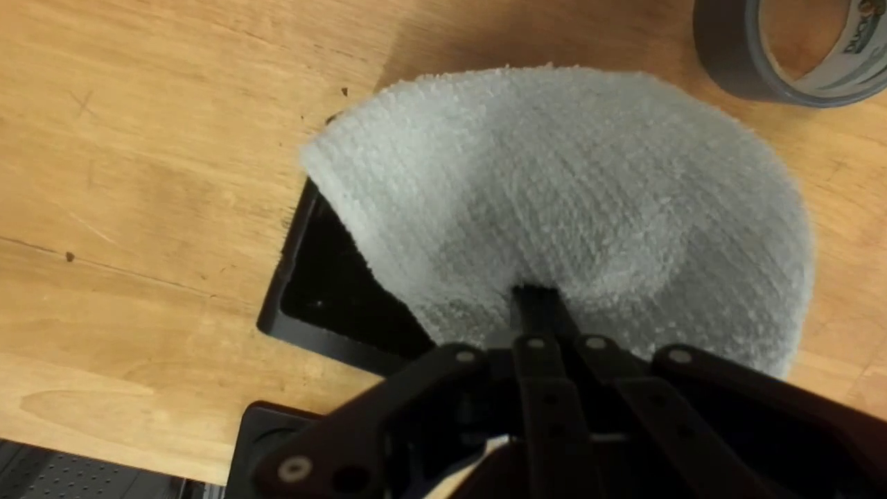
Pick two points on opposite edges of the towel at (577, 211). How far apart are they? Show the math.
Real size: about 15.3 cm
Opposite edges: (318, 186), (810, 235)
Size in the image = sqrt((810 - 318)^2 + (235 - 186)^2) = 494 px
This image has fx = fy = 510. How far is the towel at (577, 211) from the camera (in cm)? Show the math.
Depth = focal length * real size / size in the image = 510 * 15.3 / 494 = 15.8 cm
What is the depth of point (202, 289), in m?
0.315
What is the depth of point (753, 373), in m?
0.114
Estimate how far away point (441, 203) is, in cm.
16.1
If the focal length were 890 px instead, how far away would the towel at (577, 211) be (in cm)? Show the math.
Depth = focal length * real size / size in the image = 890 * 15.3 / 494 = 27.6 cm
